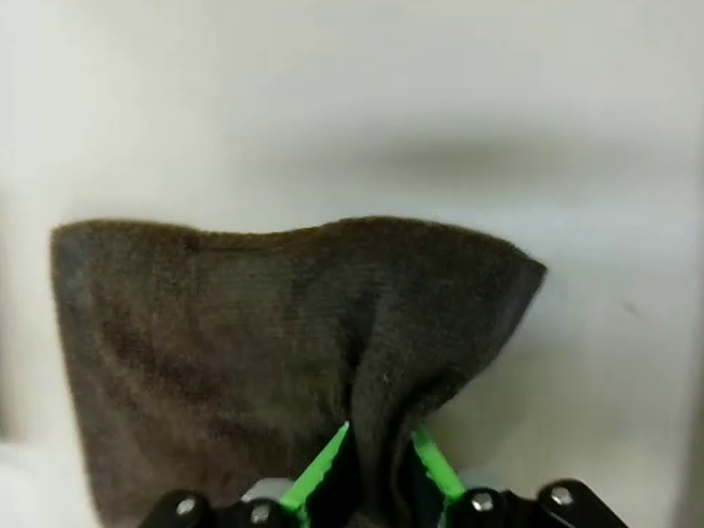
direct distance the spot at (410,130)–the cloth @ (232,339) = 77 mm
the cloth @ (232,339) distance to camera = 146 mm
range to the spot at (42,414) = 176 mm
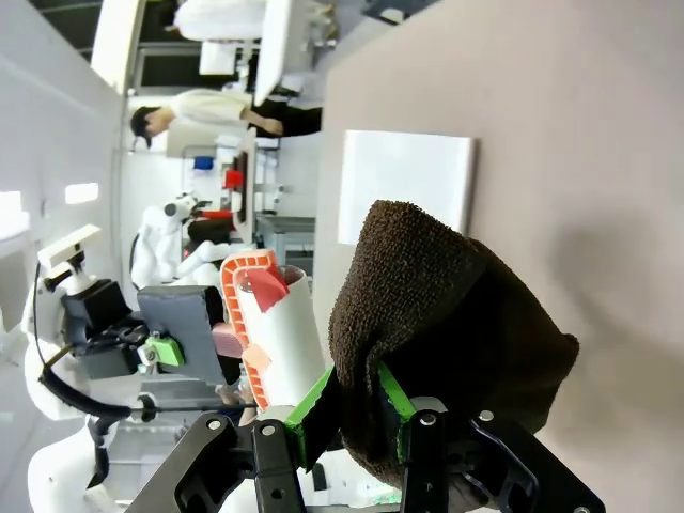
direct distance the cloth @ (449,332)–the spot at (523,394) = 52 mm
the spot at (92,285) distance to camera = 368 mm
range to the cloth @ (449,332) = 153 mm
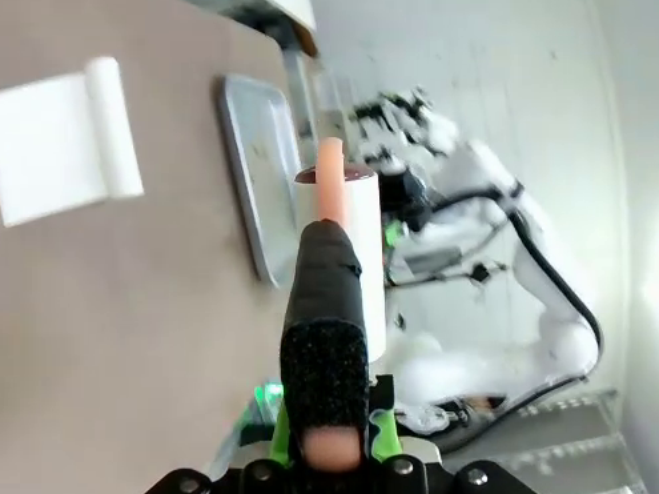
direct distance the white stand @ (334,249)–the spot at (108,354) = 351 mm
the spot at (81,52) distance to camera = 410 mm
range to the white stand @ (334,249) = 135 mm
